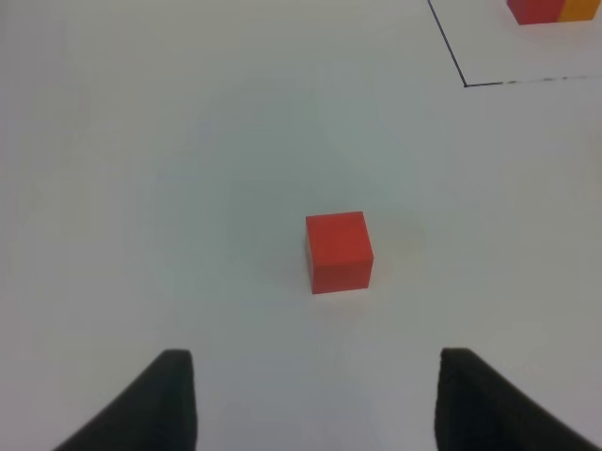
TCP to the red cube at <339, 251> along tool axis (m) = 0.216
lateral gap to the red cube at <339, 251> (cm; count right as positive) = 1.8
